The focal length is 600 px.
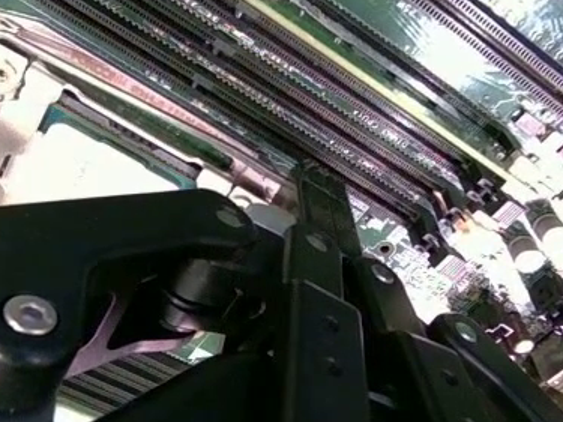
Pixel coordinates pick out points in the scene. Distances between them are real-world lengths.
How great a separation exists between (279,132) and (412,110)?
3.4cm

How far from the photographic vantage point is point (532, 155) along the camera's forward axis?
0.159 metres

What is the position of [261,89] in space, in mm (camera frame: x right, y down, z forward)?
(-5, -30, 149)

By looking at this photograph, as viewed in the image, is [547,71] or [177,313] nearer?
[177,313]

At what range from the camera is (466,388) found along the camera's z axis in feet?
0.307

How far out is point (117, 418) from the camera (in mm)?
69

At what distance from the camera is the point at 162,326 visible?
0.111 meters

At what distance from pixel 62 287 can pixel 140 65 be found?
0.267 feet

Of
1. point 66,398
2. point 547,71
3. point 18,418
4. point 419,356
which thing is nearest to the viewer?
point 18,418

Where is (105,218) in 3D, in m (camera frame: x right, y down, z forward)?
(-0.029, 0.001, 0.096)

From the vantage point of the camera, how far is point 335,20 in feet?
0.463

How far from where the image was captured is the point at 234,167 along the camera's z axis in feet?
0.530

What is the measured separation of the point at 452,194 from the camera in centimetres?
16.1

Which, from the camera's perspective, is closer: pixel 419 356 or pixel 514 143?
pixel 419 356

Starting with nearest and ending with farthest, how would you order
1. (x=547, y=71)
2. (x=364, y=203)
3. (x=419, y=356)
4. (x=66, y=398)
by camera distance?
(x=419, y=356) → (x=547, y=71) → (x=364, y=203) → (x=66, y=398)

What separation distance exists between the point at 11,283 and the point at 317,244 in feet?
0.205

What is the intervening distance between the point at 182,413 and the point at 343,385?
22mm

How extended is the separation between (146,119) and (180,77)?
15mm

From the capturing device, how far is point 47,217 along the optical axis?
0.090 metres

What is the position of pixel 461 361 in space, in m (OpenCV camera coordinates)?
(0.031, 0.026, 0.102)

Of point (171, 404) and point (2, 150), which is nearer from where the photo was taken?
point (171, 404)

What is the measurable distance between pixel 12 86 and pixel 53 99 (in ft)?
0.034

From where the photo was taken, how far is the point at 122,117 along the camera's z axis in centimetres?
15.1
